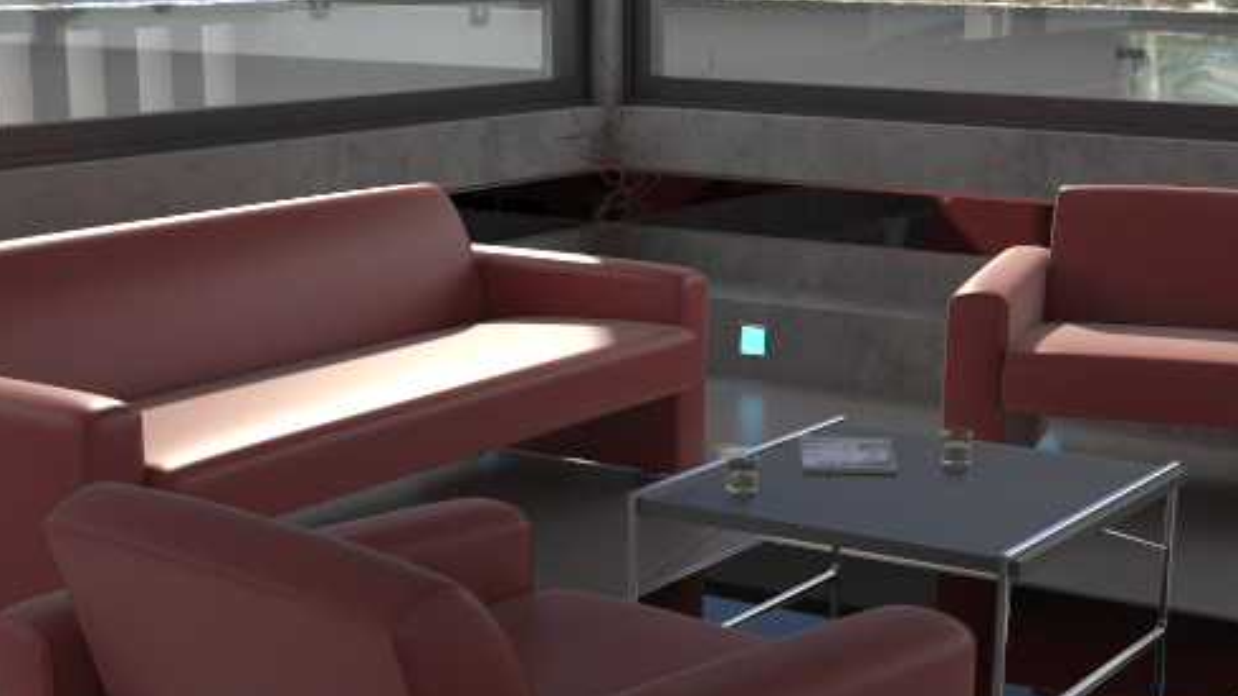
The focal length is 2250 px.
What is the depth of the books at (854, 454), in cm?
555.9
